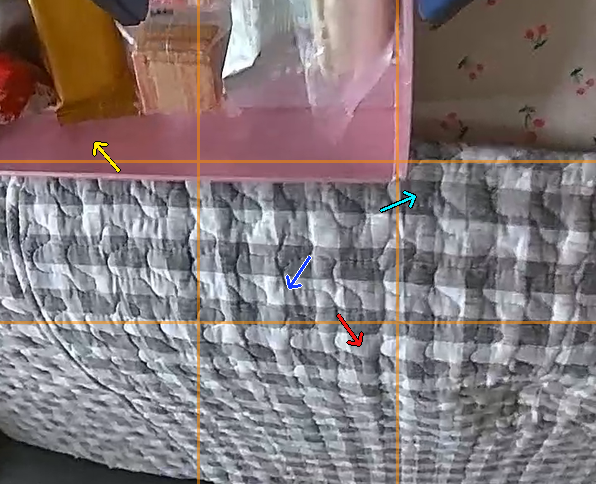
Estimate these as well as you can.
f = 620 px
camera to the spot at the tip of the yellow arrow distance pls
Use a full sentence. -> From the lens, the spot at the tip of the yellow arrow is about 28.1 centimetres away.
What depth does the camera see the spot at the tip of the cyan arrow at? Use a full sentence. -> From the viewpoint of this photo, the spot at the tip of the cyan arrow is 28.0 centimetres away.
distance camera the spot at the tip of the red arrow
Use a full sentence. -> From the viewpoint of this photo, the spot at the tip of the red arrow is 32.1 centimetres away.
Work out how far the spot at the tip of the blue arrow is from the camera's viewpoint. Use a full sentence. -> In this image, the depth of the spot at the tip of the blue arrow is roughly 30.8 centimetres.
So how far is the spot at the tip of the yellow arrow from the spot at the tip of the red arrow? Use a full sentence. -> The 3D distance between the spot at the tip of the yellow arrow and the spot at the tip of the red arrow comes to 16.9 centimetres.
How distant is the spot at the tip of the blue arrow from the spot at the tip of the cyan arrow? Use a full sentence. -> The estimated distance from the spot at the tip of the blue arrow to the spot at the tip of the cyan arrow is 7.8 centimetres.
